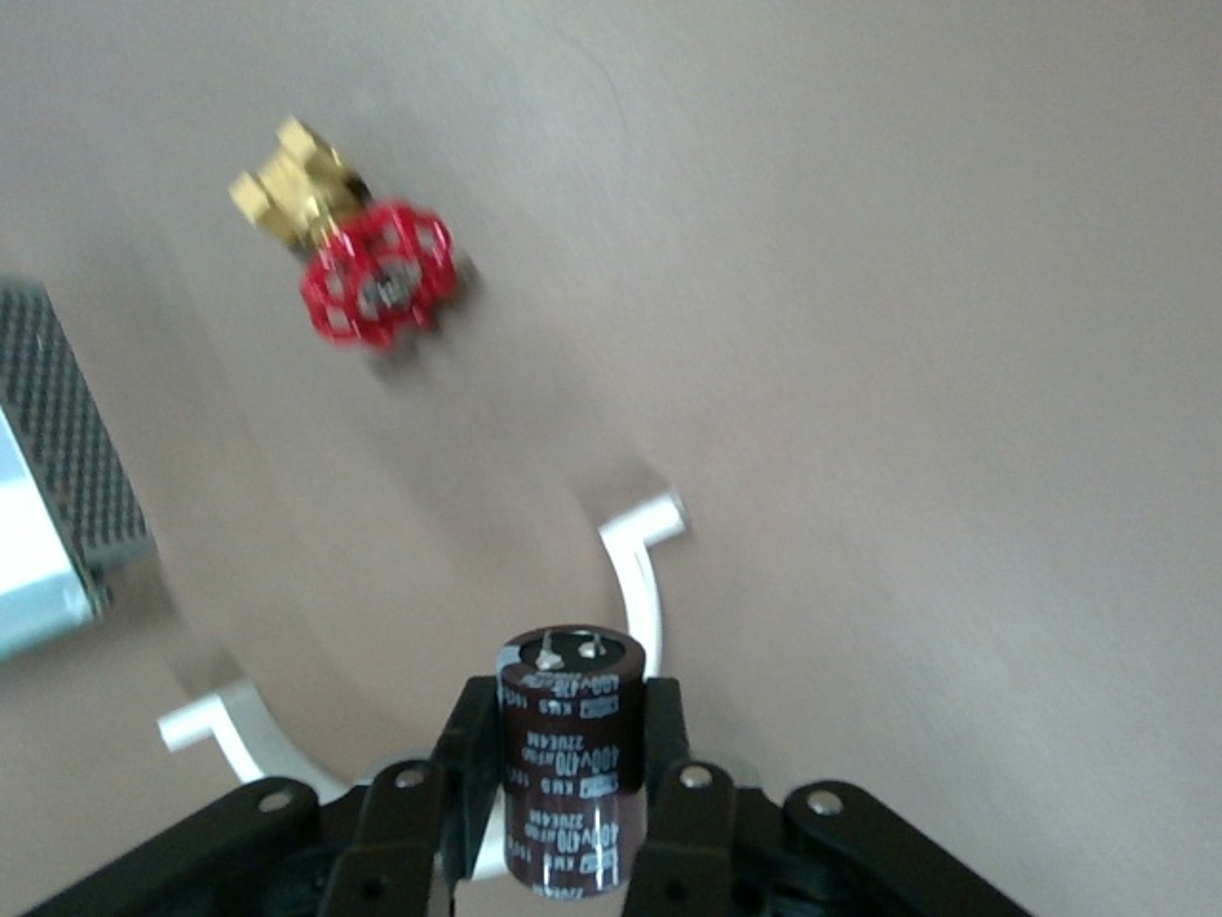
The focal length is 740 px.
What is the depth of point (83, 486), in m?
0.258
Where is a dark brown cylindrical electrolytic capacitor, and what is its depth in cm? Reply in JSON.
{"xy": [575, 677], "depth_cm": 13.8}
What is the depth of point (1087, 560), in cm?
24.5
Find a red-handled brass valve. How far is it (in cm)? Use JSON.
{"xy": [379, 258], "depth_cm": 21.8}
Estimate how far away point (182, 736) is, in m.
0.253
